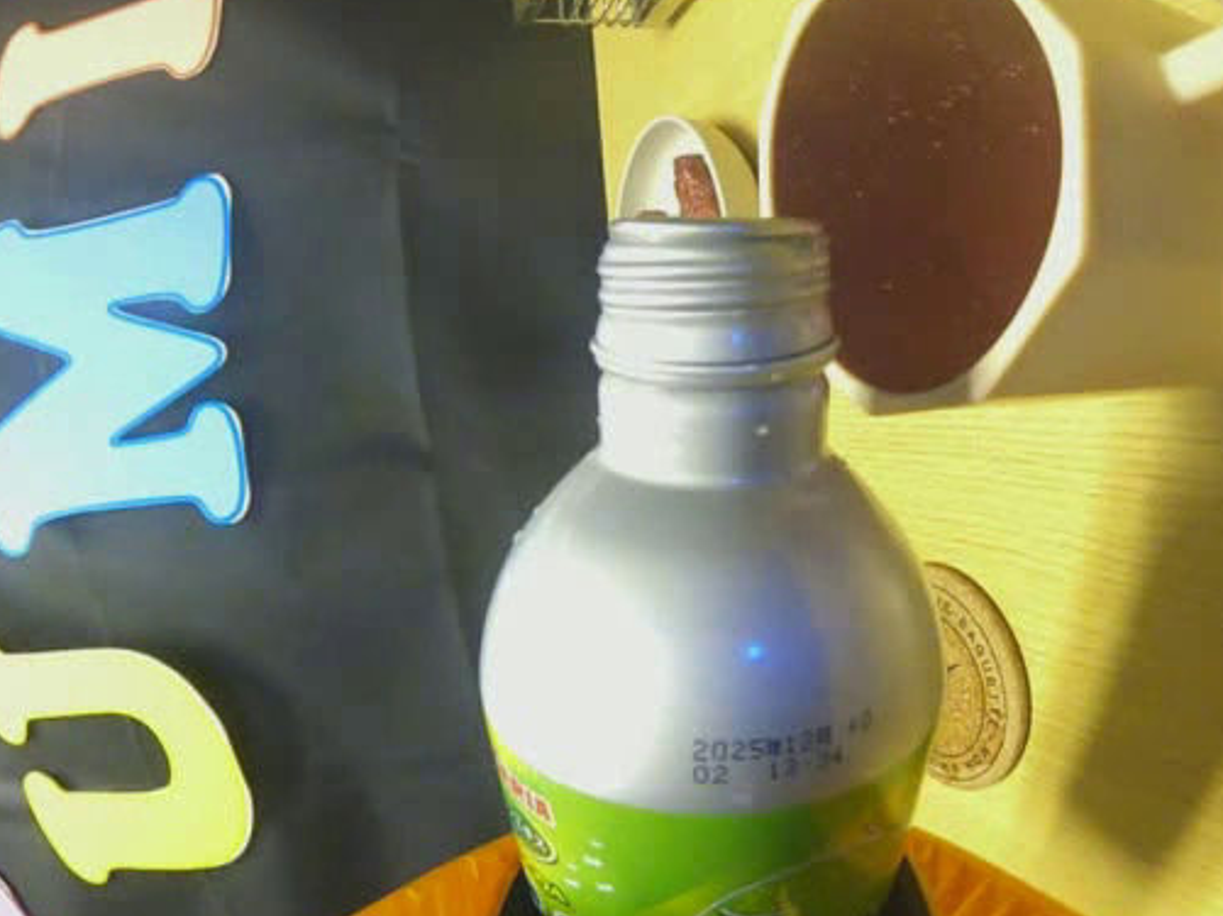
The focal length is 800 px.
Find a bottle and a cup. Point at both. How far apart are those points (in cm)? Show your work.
Bottle: pixel (709, 653), depth: about 8.3 cm
Cup: pixel (1111, 218), depth: about 9.0 cm
Difference in the image plane: about 8.2 cm
Depth difference = 9.0 - 8.3 = 0.7 cm
Distance = sqrt(difference in the image plane^2 + depth difference^2) = sqrt(8.2^2 + 0.7^2) = 8.2 cm
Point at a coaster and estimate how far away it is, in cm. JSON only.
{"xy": [980, 731], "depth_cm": 31.8}
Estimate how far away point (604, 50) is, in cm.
54.1
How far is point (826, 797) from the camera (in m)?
0.089
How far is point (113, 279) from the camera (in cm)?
53.6
